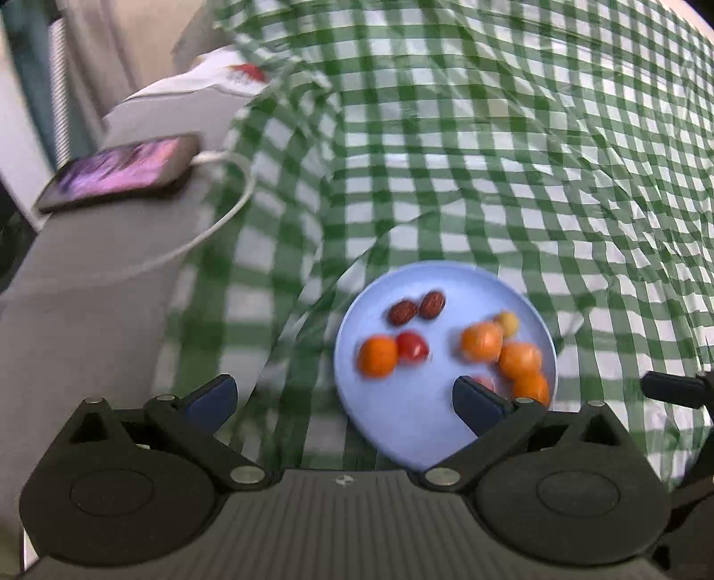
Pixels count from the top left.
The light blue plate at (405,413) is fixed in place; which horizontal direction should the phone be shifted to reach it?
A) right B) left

A

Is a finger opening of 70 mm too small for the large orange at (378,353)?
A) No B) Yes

A

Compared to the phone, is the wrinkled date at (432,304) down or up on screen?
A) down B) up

A

